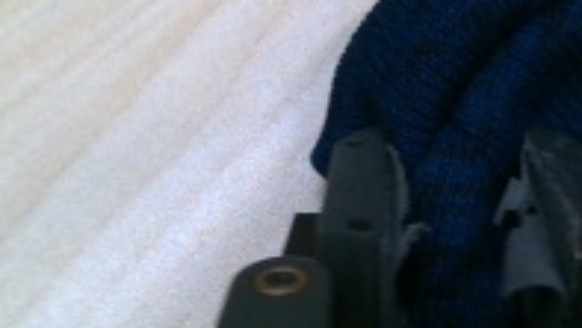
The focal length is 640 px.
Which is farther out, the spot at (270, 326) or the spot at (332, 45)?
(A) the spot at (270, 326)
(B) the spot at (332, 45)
(B) the spot at (332, 45)
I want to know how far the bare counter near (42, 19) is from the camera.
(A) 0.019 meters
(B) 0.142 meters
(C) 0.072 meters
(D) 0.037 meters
(B) 0.142 meters
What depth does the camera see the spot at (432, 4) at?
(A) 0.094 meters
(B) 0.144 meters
(A) 0.094 meters
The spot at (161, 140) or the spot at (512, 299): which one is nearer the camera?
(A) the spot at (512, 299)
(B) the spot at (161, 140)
(A) the spot at (512, 299)
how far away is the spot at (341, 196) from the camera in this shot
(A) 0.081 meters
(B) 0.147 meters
(A) 0.081 meters
